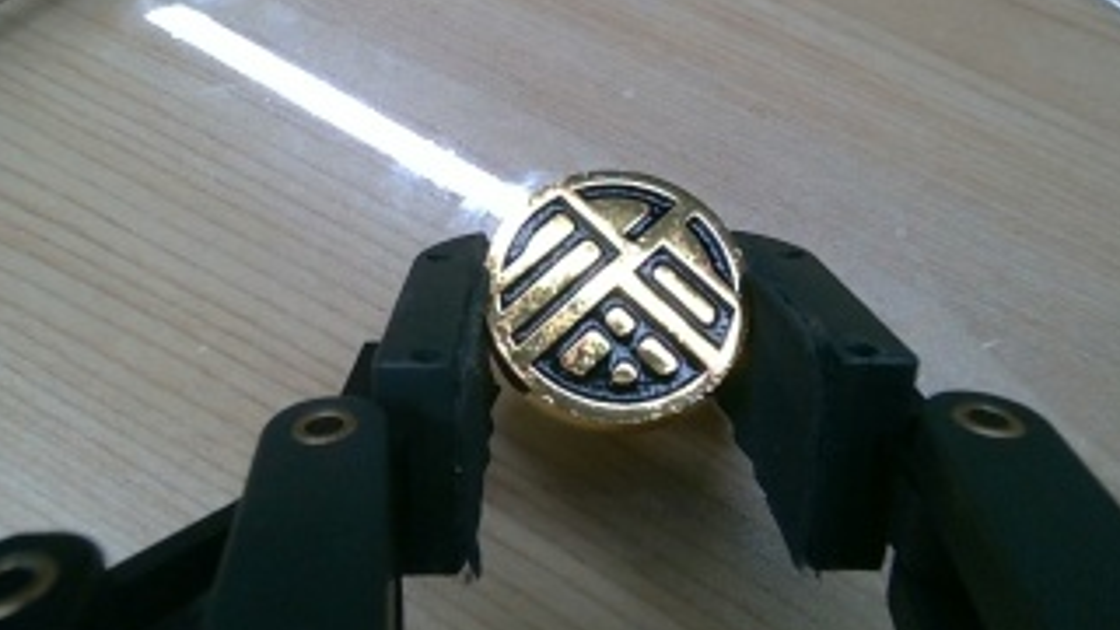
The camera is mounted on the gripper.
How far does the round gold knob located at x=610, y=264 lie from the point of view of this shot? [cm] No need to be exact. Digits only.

9

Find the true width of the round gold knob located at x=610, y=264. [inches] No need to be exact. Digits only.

1

